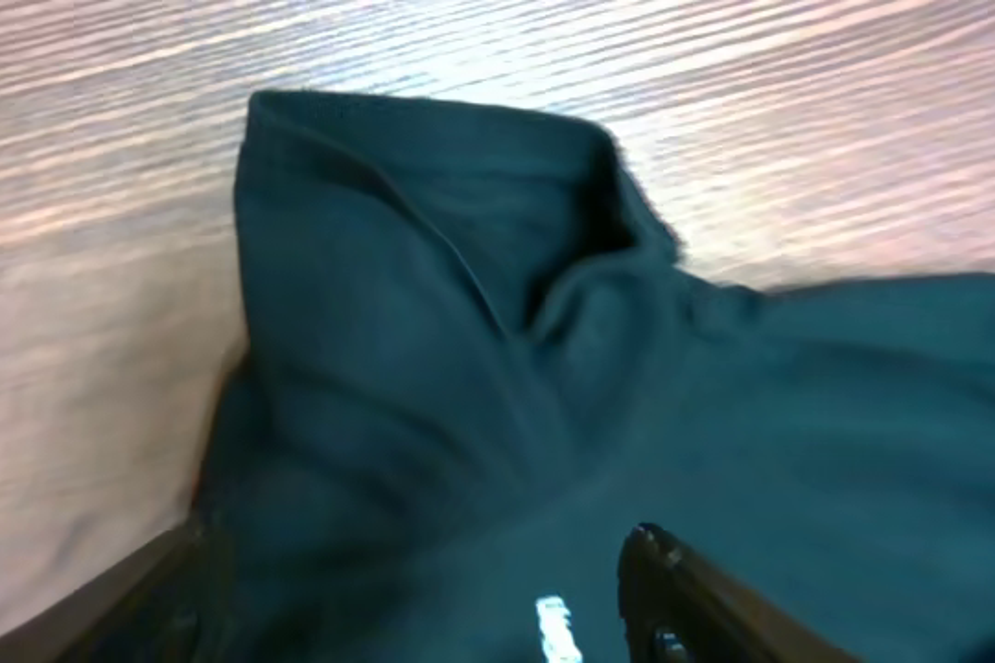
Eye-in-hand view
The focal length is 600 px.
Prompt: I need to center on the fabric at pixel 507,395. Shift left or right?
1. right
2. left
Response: 1.

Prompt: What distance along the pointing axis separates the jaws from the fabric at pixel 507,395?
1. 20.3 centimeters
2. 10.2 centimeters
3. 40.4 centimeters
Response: 2.

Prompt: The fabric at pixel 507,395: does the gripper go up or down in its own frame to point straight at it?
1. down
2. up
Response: 1.

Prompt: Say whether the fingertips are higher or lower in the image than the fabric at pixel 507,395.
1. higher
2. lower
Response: 2.

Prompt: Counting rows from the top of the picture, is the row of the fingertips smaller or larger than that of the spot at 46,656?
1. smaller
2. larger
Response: 1.

